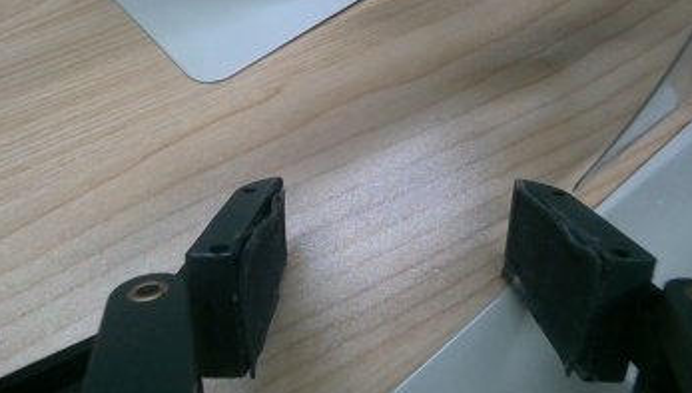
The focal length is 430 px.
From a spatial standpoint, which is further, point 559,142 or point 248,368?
point 559,142

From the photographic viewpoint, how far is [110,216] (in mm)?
116

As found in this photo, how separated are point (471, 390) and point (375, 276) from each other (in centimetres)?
3.3

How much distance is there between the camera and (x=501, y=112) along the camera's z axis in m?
0.13

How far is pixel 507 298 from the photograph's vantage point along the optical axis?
0.10 m

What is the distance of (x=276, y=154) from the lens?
12.5 cm

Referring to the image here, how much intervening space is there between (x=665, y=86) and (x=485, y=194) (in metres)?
0.07

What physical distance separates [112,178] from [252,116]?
0.04 metres

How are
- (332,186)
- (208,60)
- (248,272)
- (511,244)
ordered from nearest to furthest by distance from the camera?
(248,272) < (511,244) < (332,186) < (208,60)

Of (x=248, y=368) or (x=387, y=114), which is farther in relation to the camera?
(x=387, y=114)

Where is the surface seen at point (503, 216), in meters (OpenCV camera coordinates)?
(0.042, 0.005, 0.115)

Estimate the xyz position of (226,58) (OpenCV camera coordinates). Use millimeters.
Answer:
(-40, -46, 143)

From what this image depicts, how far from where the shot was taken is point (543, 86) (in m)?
0.14

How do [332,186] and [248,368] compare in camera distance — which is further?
[332,186]

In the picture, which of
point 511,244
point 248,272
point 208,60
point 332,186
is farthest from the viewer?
point 208,60

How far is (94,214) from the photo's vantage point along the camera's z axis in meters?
0.12

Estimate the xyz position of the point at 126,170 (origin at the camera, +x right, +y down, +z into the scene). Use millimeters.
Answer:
(-62, -7, 123)

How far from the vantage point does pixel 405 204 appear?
117mm

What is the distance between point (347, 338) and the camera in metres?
0.10

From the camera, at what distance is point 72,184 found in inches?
4.76

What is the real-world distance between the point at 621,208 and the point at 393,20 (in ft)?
0.31

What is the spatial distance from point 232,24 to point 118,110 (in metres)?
0.05

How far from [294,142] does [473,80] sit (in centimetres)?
6.1
